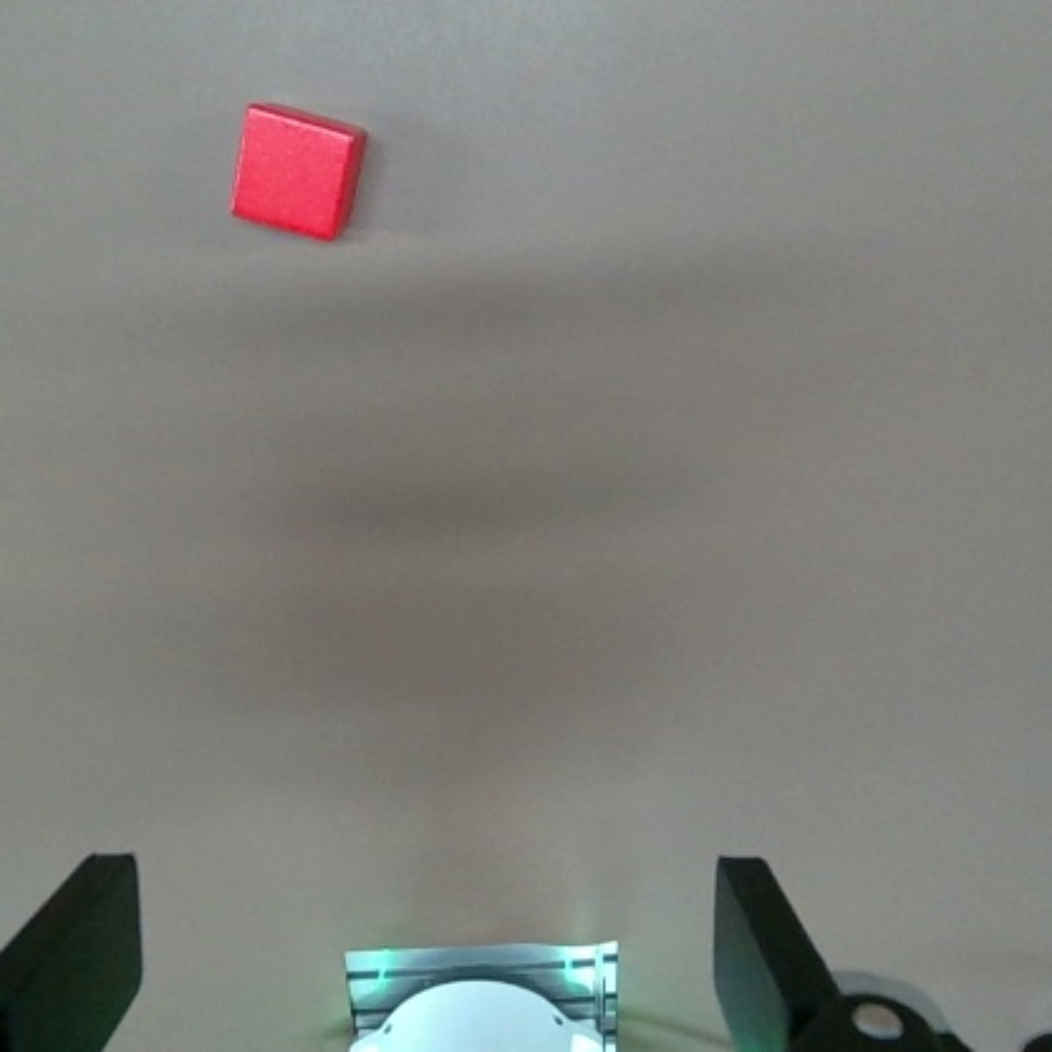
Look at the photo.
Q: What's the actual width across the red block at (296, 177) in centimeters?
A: 5.3cm
